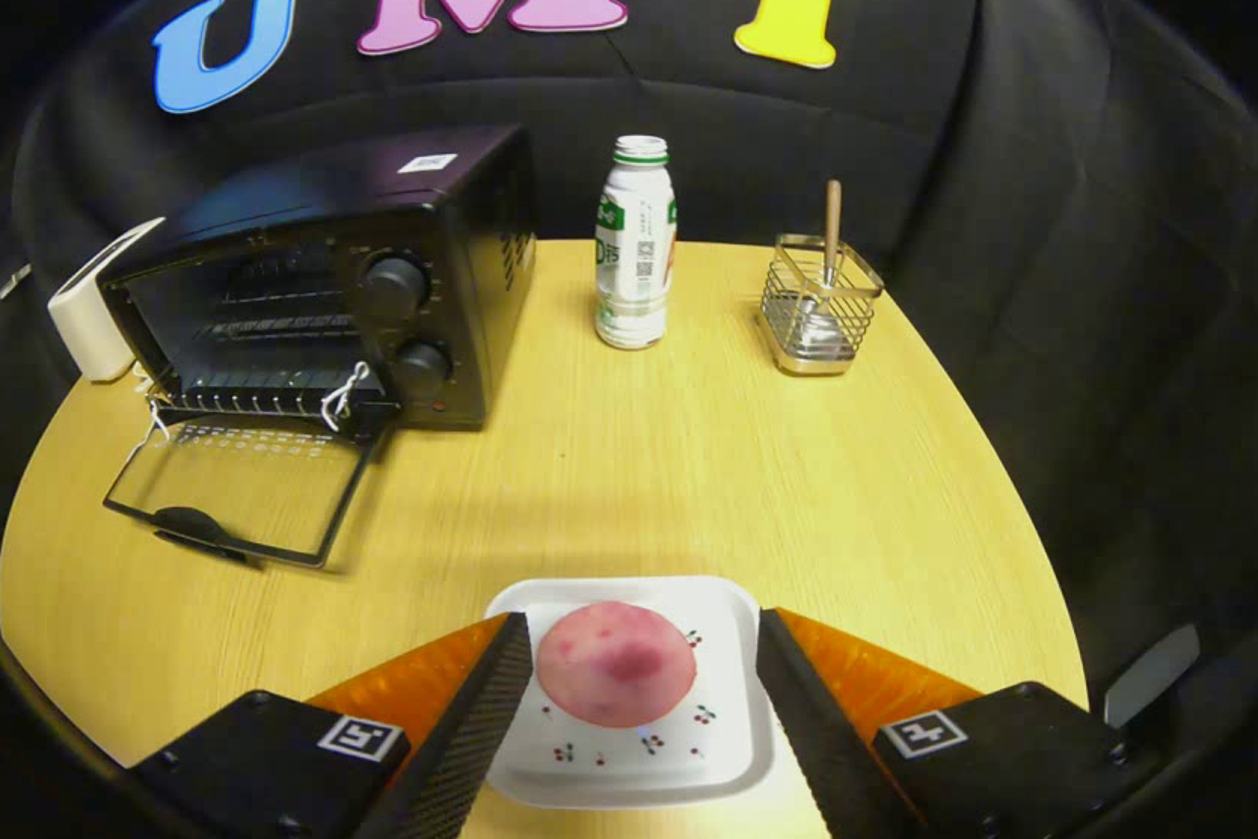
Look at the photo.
Tell which is farther away: the white square plate or the black toaster oven.
black toaster oven
Looking at the picture, what's the actual width of the white bottle? I need it in cm.
6.1
Estimate the true distance between the black toaster oven at (338,285) and the round pink bun at (616,663). I need it in cm.
29.1
Which one is closer up, the white bottle or the round pink bun?
round pink bun
